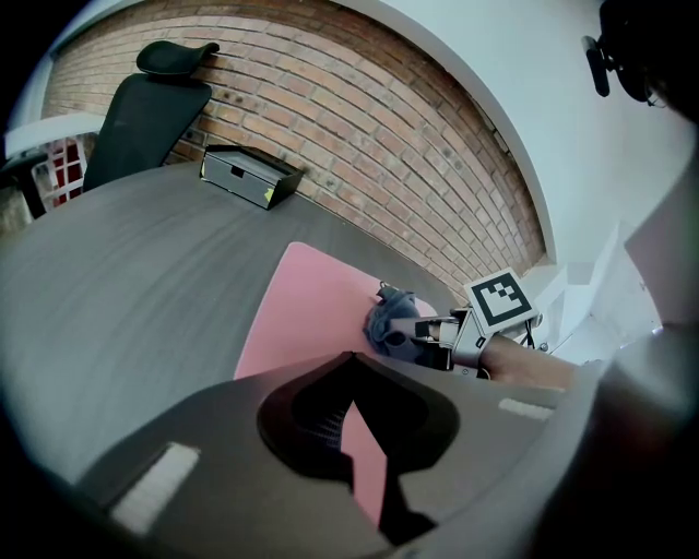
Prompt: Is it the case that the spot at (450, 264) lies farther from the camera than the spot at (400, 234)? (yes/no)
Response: yes

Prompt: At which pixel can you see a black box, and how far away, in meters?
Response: (250, 176), 0.292 meters

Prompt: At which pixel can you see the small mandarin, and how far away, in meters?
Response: no small mandarin visible

